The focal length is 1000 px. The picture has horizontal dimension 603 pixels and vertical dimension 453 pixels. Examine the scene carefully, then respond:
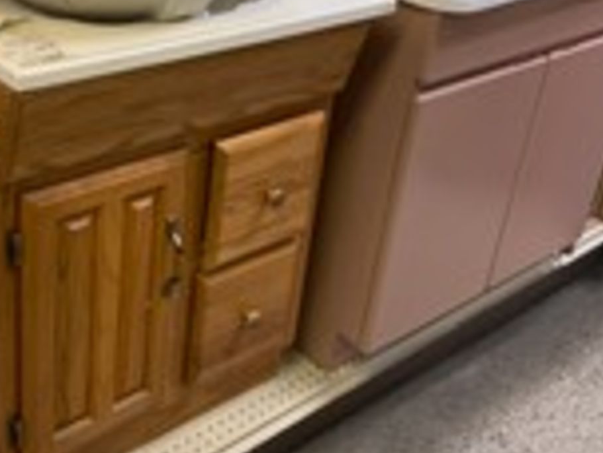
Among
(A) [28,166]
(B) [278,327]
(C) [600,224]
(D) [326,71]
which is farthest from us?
(C) [600,224]

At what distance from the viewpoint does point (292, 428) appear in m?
1.79

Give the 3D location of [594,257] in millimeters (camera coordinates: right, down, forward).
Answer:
(724, 74, 2507)

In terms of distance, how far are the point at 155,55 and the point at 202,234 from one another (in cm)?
38

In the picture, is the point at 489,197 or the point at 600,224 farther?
the point at 600,224

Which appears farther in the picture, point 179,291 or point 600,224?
point 600,224

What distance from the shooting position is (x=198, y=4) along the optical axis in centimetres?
124

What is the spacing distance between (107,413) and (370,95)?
0.63 meters

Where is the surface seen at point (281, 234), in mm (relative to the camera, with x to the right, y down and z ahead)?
(-32, 12, 1579)

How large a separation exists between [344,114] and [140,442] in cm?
63

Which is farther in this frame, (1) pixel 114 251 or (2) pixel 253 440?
(2) pixel 253 440

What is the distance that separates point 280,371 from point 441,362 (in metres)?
0.44

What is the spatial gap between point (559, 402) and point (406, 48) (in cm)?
94

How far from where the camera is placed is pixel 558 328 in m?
2.32

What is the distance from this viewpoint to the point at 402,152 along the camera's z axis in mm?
1559

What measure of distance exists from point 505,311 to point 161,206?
3.76 feet

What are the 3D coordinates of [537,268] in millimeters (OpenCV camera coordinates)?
(527, 92, 2263)

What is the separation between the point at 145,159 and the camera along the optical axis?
51.3 inches

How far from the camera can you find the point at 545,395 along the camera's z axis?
2106 mm

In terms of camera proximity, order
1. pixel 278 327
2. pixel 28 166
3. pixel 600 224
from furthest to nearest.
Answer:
pixel 600 224, pixel 278 327, pixel 28 166

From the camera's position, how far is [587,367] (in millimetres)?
2215

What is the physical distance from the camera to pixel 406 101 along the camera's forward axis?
5.00 feet

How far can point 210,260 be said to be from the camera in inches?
58.6
